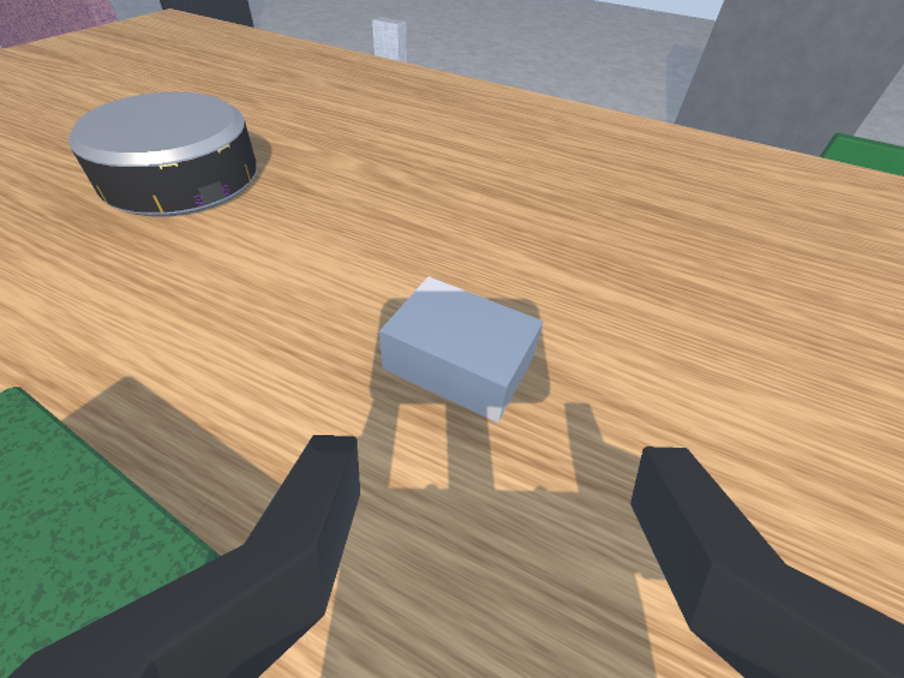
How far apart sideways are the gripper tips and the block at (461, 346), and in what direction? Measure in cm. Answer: Looks like 0.8 cm left.
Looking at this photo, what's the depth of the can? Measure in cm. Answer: About 21.9 cm from the camera.
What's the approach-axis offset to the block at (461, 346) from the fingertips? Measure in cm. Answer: 6.8 cm.
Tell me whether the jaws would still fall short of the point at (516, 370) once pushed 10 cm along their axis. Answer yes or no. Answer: no
